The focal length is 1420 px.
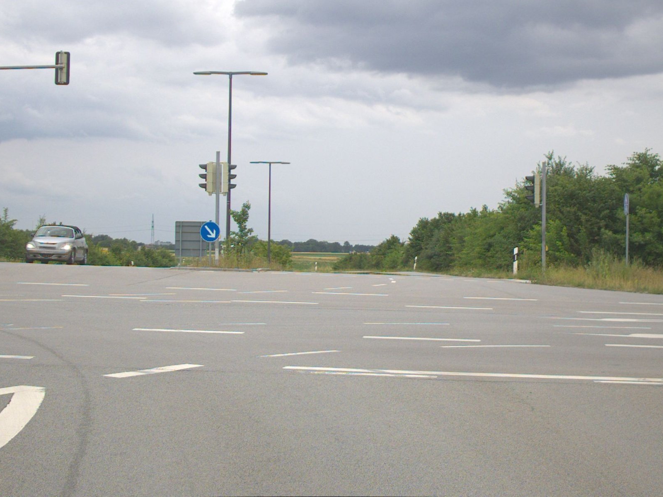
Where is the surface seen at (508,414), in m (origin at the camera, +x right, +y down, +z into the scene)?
(1.43, 1.33, 11.47)

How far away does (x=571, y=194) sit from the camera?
50.9 m

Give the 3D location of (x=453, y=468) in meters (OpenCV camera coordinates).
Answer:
(0.77, 1.38, 8.98)

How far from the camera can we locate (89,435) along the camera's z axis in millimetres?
9686

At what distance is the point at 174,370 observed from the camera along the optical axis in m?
13.8

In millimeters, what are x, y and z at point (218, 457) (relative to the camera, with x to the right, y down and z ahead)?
(-718, 1323, 9048)

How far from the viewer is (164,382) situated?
12683 mm

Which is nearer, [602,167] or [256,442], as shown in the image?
[256,442]

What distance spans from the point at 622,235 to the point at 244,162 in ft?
42.8

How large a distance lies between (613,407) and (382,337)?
244 inches

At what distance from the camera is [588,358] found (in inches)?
640

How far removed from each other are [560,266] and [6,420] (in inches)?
1213

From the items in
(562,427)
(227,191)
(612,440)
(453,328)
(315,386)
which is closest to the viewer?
(612,440)

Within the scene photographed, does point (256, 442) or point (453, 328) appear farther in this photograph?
point (453, 328)

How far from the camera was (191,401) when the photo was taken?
38.3ft

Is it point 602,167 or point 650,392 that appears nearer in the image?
point 650,392

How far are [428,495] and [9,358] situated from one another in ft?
23.8

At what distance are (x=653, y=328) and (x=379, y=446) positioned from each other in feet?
39.6

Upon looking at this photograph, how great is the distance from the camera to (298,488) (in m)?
8.12

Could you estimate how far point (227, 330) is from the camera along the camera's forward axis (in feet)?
60.4

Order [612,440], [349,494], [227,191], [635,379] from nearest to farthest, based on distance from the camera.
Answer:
[349,494], [612,440], [635,379], [227,191]

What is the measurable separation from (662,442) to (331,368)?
15.5 feet

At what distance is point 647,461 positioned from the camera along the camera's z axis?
9.39m
